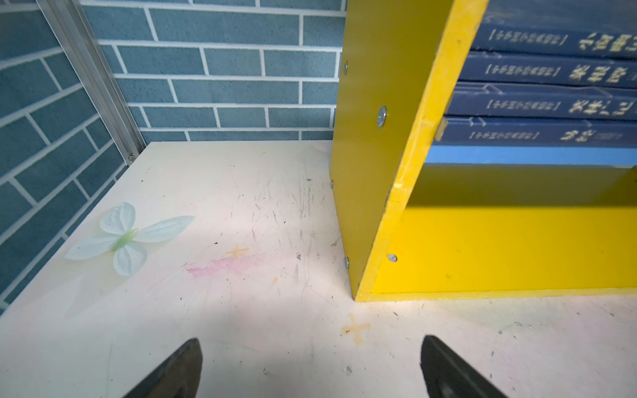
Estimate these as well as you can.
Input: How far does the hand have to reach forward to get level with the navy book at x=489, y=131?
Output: ~4.2 cm
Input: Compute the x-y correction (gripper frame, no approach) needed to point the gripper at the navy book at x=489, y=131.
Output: Right: 8.1 cm; up: 7.5 cm
